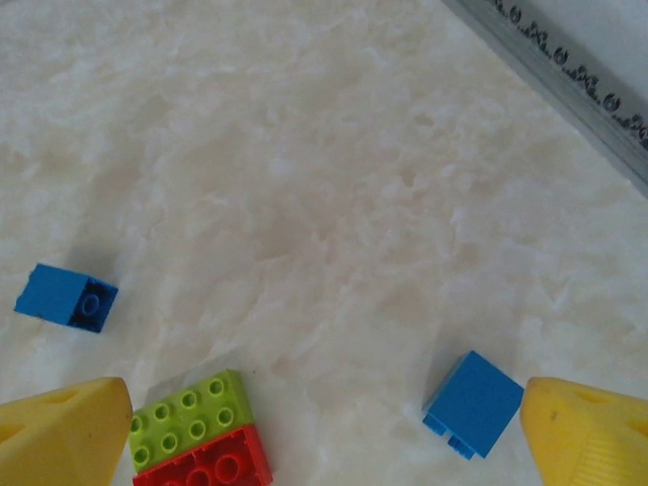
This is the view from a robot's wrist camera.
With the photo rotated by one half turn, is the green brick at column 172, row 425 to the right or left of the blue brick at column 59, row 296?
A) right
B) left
B) left
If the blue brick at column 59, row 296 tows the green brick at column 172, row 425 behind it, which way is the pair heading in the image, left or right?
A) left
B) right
A) left
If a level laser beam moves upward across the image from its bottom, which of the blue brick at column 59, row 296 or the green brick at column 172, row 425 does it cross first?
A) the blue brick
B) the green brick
B) the green brick
